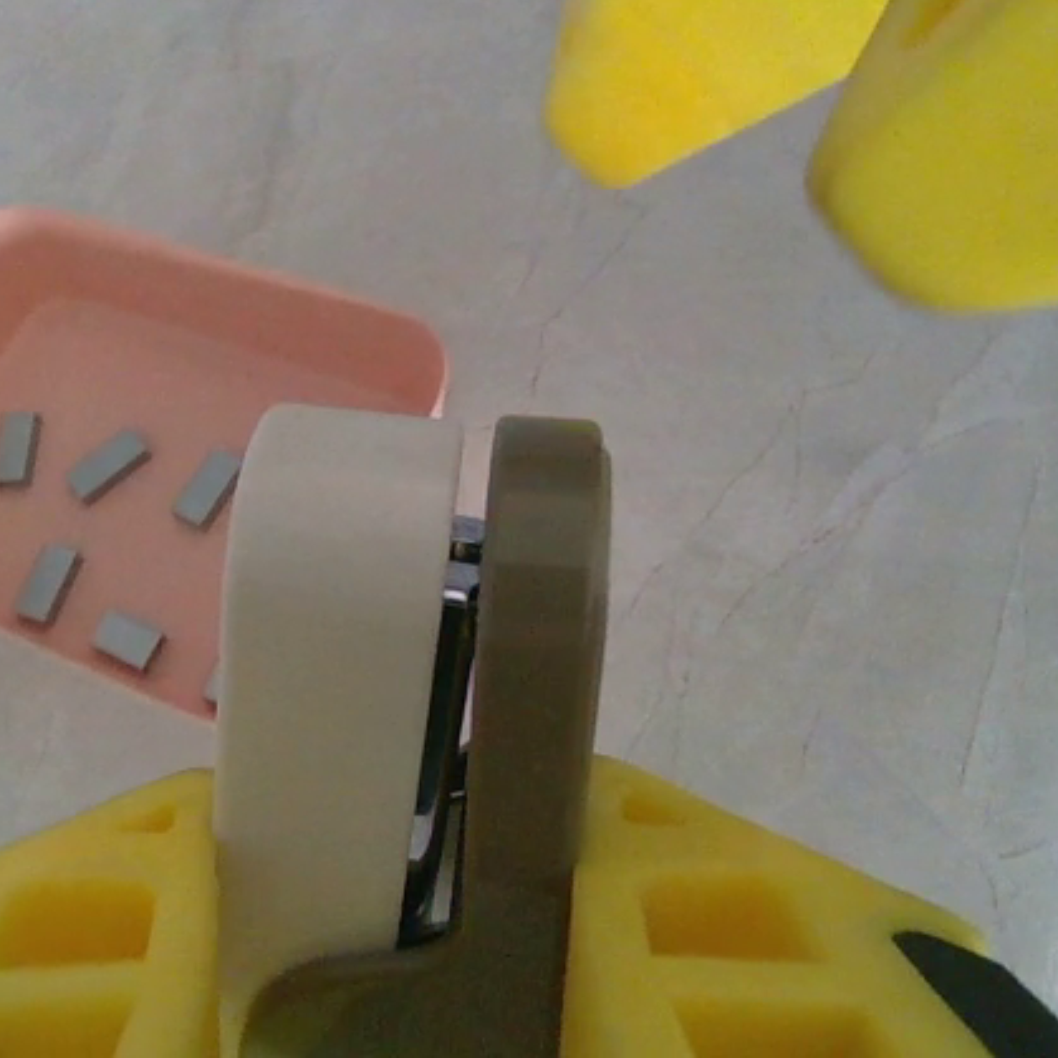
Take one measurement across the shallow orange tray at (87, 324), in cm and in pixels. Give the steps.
True size ≈ 13.2 cm
Opposite edges: (23, 635), (200, 255)
Apparent size = √((200 - 23)² + (635 - 255)²) = 419 px
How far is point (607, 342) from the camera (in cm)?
33.2
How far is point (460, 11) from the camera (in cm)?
41.6
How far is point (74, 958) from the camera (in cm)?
6.5
